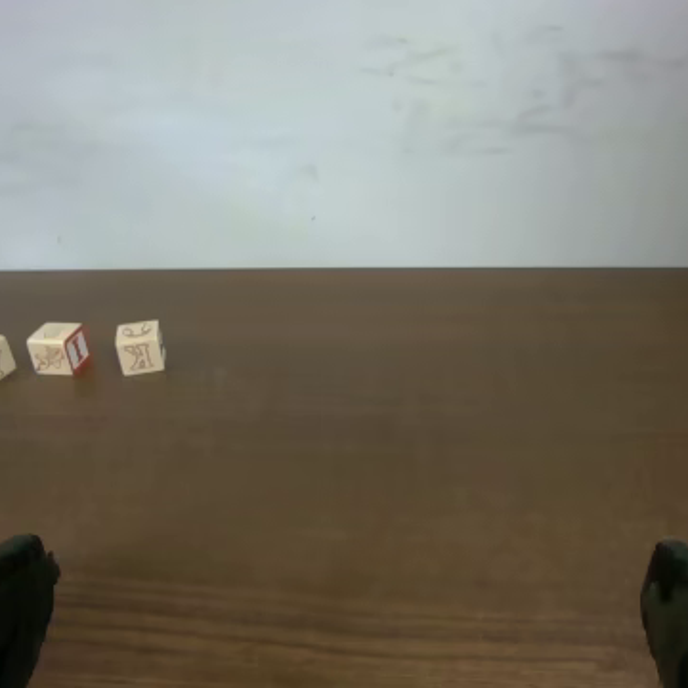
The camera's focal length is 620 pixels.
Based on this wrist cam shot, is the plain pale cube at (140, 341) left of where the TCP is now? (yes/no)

yes

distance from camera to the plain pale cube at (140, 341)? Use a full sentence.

From the lens, the plain pale cube at (140, 341) is about 0.455 m away.

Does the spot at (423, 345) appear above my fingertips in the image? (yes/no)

Yes.

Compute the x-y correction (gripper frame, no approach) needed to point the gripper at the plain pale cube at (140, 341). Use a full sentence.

The in-plane displacement from the gripper axis to the plain pale cube at (140, 341) amounts to 0.152 m left and 0.117 m down.

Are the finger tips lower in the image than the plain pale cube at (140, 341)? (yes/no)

Yes.

